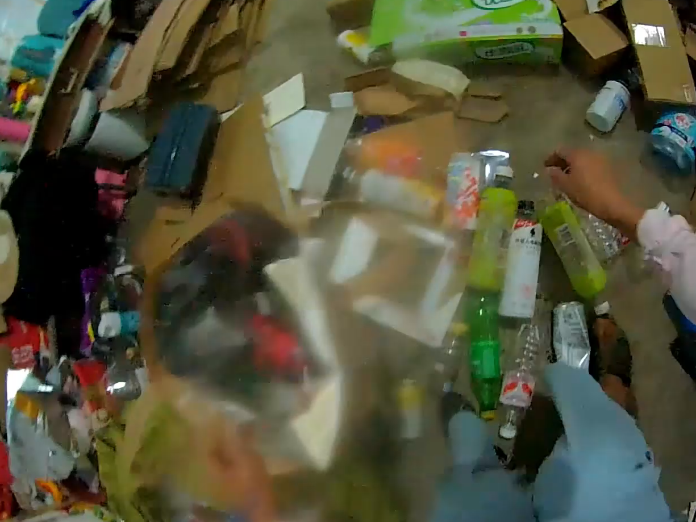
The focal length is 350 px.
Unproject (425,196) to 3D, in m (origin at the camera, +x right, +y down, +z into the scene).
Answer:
(0.140, -0.121, 0.629)

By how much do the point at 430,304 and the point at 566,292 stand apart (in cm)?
25.4

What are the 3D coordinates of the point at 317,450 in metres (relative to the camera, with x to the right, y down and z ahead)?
(-0.032, 0.160, 0.269)

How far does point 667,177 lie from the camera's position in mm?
462

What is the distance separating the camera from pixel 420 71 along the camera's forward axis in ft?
2.083

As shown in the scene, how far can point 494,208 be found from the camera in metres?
0.588

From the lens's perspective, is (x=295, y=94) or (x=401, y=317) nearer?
(x=401, y=317)

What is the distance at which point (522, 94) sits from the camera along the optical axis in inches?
23.16

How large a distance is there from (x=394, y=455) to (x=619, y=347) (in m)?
0.489

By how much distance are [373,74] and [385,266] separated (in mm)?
436

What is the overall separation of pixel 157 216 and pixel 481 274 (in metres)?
0.997

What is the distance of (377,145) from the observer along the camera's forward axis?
64.8cm

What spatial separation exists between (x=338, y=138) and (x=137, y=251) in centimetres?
89.5

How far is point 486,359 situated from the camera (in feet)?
1.882

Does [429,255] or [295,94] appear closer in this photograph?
[429,255]

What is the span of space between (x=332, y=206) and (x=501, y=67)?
458 mm

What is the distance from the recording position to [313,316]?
0.281 metres

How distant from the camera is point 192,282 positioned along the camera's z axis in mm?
422

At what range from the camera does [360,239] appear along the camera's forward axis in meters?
0.688

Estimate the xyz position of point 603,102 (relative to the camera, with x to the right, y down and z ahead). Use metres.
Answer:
(0.459, -0.331, 0.487)
